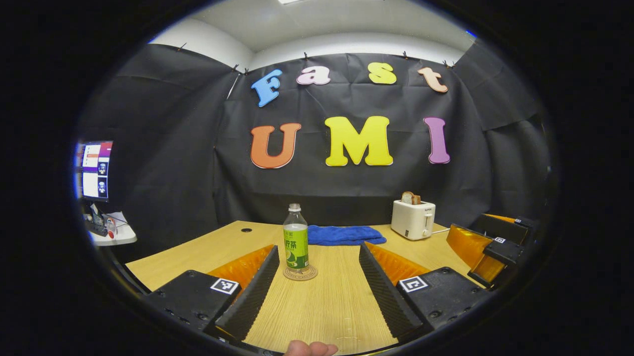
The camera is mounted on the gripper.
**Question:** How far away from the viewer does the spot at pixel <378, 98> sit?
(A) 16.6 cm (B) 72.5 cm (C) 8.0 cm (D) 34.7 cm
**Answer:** B

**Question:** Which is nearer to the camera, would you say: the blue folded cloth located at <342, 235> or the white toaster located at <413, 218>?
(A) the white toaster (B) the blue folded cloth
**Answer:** A

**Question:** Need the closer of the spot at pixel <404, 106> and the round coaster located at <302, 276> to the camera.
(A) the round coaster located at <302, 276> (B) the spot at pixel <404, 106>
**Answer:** A

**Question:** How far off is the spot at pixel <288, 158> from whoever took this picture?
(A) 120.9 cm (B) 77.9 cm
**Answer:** B

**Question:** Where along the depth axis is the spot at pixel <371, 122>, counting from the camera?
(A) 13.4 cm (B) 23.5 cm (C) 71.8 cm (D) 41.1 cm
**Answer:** C

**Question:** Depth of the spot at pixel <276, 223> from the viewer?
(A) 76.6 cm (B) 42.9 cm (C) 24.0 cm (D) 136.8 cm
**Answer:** A

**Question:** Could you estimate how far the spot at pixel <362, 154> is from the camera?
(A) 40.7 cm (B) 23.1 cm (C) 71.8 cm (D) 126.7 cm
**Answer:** C

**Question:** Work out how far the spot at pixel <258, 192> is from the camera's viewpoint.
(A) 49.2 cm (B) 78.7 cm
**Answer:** B

